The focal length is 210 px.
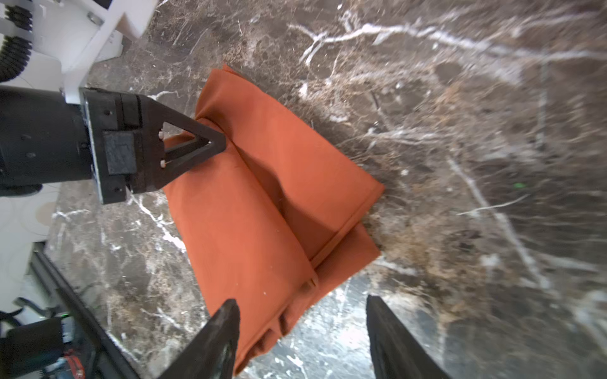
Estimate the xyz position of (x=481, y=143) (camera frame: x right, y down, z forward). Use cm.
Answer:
(11.3, -2.7, 13.4)

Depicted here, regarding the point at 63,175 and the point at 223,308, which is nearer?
the point at 223,308

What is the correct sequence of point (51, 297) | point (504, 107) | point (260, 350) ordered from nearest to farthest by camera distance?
point (504, 107) < point (260, 350) < point (51, 297)

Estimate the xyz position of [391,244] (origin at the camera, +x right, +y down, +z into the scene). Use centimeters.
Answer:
(6.3, 3.7, 15.0)

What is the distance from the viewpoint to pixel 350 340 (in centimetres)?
15.5

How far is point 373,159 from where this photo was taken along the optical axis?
16.4 cm

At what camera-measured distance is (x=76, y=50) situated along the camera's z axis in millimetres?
134

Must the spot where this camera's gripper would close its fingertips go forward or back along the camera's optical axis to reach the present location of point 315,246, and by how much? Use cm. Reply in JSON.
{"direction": "forward", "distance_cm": 6.5}

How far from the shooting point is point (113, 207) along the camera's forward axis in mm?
348

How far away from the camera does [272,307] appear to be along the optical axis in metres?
0.13

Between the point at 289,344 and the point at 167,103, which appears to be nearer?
the point at 289,344

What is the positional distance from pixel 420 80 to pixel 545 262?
0.415 ft

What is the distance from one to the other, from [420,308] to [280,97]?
200mm

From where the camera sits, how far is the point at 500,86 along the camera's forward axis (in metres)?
0.13

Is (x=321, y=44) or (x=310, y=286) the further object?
(x=321, y=44)

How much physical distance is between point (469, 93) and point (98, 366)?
20.80 inches

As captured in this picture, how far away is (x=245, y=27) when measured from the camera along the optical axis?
25.2cm

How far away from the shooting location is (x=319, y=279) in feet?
0.52

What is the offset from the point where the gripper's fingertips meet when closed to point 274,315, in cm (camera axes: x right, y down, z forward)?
(-1.7, 2.3, 3.7)

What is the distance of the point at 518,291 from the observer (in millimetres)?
118

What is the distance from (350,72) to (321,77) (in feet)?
0.09

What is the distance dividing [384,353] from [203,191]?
18.0 cm

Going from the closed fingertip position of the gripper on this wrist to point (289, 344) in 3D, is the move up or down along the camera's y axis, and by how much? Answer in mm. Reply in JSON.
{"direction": "down", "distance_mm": 70}

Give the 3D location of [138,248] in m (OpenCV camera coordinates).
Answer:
(-0.229, 0.078, 0.299)

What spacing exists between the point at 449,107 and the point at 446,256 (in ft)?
0.30

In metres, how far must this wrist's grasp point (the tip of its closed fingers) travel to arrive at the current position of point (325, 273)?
0.06

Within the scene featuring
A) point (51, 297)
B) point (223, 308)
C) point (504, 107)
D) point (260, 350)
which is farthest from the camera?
point (51, 297)
